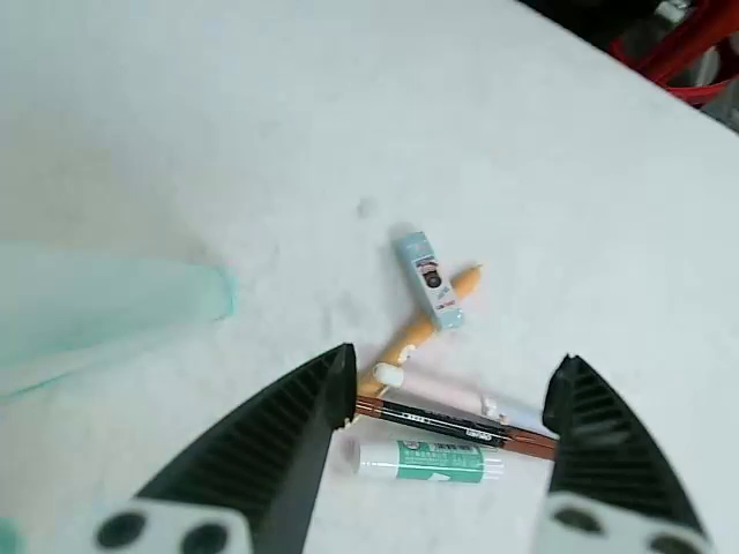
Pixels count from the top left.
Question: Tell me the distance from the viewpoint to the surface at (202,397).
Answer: 27 cm.

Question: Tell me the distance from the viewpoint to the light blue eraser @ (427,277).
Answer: 29 cm.

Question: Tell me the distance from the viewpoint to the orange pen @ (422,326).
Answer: 30 cm.

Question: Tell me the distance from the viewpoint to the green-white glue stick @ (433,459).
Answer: 27 cm.

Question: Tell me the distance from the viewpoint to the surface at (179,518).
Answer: 7 cm.

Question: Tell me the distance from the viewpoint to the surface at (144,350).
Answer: 27 cm.

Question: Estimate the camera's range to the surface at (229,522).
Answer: 7 cm.

